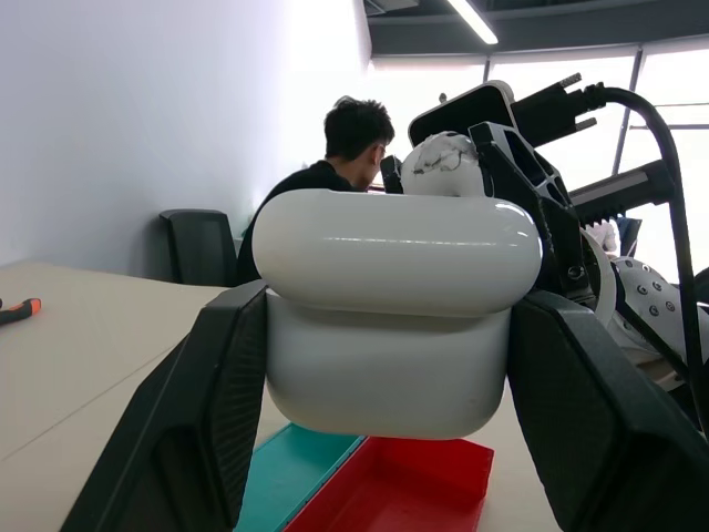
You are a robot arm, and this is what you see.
Input: How far does the camera sit from the person at (334,166)?
Output: 44.5 in
Input: Depth to pixel (526,284), please.
Output: 3.1 in
Input: camera distance: pixel (411,509) less than pixel (308,341)? Yes or no?
Output: No
Input: Depth ordering question: pixel (293,270) in front of pixel (500,147) relative to the camera? Yes or no?
Output: Yes
Input: Order pixel (480,145) and pixel (339,458) by distance to the camera: which is closest?
Output: Pixel (480,145)
Input: dist pixel (339,458) to the person at (334,166)?
Output: 36.0 in
